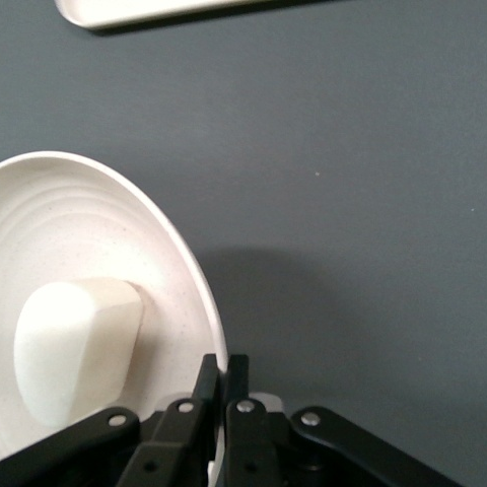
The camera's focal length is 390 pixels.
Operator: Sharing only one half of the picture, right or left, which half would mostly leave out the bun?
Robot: Right.
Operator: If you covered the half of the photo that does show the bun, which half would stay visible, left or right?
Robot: Right.
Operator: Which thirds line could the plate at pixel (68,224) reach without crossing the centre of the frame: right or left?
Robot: Left.
